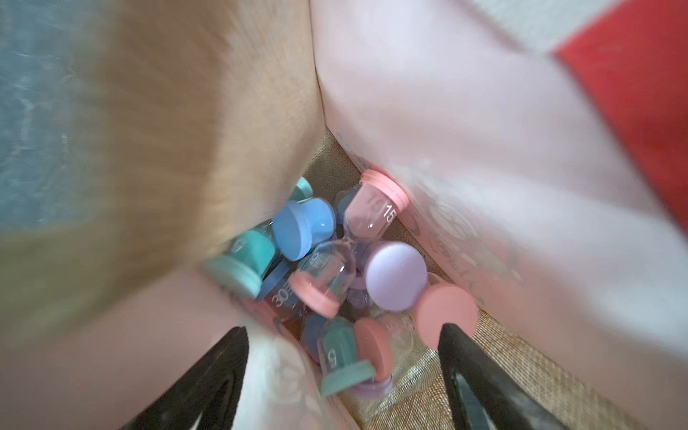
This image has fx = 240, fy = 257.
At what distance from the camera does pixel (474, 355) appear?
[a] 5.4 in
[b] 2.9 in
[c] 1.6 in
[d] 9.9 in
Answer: [b]
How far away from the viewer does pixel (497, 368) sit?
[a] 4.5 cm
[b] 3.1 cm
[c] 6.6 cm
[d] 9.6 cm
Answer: [c]
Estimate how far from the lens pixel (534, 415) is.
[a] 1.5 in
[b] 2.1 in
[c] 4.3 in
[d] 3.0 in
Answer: [b]
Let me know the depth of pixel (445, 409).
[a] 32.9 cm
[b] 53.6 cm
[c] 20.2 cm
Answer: [c]
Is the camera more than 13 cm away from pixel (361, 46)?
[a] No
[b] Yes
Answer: [a]
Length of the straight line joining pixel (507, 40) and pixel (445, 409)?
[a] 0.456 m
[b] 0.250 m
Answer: [b]
